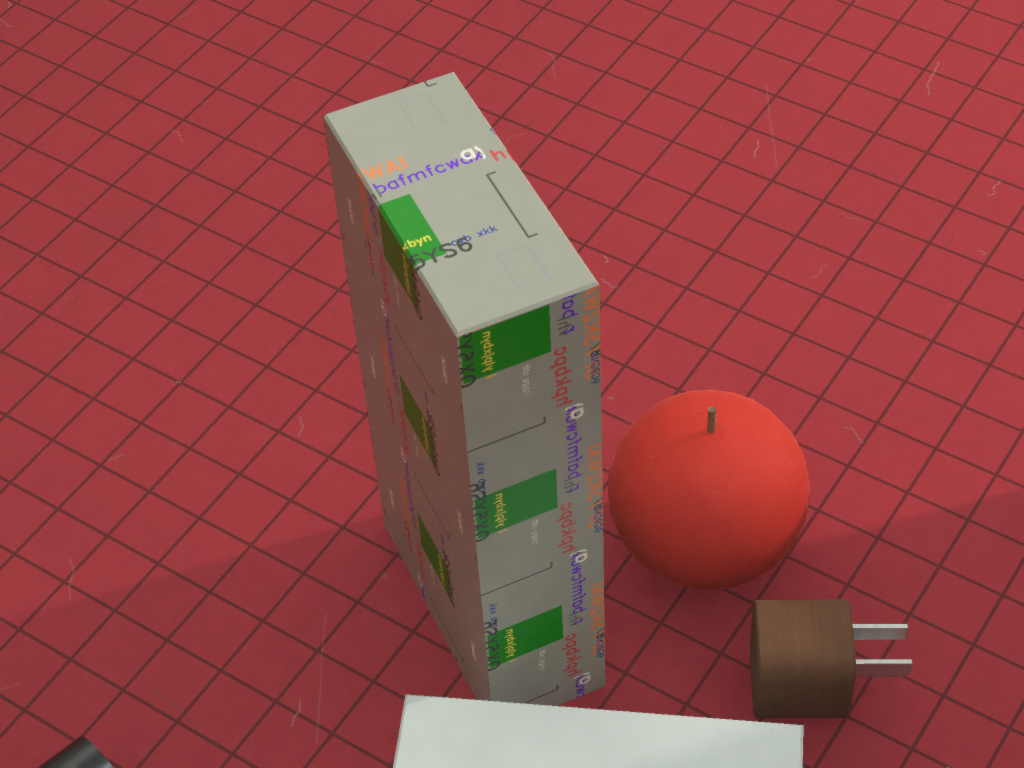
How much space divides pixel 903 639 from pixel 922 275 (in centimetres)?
17.4

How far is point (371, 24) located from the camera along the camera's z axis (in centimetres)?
84.9

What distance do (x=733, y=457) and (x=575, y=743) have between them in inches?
3.96

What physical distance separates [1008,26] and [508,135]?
21.3 centimetres

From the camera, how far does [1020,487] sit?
67.7 centimetres

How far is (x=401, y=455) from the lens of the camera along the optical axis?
60.5 centimetres

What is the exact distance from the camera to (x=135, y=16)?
85.9 centimetres

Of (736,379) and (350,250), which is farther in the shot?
(736,379)

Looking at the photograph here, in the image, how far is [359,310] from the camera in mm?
587

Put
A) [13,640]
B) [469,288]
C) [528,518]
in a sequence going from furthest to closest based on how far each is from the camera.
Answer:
[13,640] → [528,518] → [469,288]

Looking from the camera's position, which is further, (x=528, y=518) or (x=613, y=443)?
(x=613, y=443)

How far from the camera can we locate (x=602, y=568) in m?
0.58

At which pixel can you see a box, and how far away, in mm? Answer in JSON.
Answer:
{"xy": [477, 388], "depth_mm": 502}

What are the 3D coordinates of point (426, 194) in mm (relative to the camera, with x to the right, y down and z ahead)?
(-22, -48, 517)

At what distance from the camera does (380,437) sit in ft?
2.06

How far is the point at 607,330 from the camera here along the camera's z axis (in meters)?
0.73

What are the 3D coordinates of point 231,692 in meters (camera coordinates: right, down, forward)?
(-0.088, 0.097, 0.637)

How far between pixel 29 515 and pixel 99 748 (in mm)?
98
